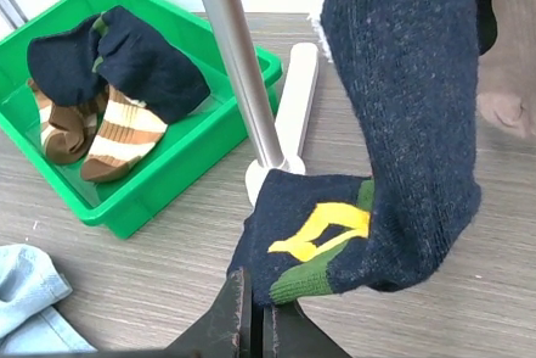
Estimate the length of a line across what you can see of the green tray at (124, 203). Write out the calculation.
Physical size ≈ 24.1 cm
Edge pixels: (33, 162), (201, 20)
Size in the image = sqrt((201 - 33)^2 + (162 - 20)^2) = 220 px
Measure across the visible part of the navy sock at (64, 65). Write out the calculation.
Physical size ≈ 7.2 cm
Edge pixels: (62, 33), (68, 105)
Size in the image = sqrt((68 - 62)^2 + (105 - 33)^2) = 72 px
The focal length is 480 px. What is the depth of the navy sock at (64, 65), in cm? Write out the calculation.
Distance = focal length * physical size / size in the image = 480 * 7.2 / 72 = 48.0 cm
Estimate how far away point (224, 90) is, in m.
0.546
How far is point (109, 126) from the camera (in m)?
0.526
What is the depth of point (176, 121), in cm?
54.0
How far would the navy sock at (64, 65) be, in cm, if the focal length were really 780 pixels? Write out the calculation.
Distance = focal length * physical size / size in the image = 780 * 7.2 / 72 = 78.0 cm
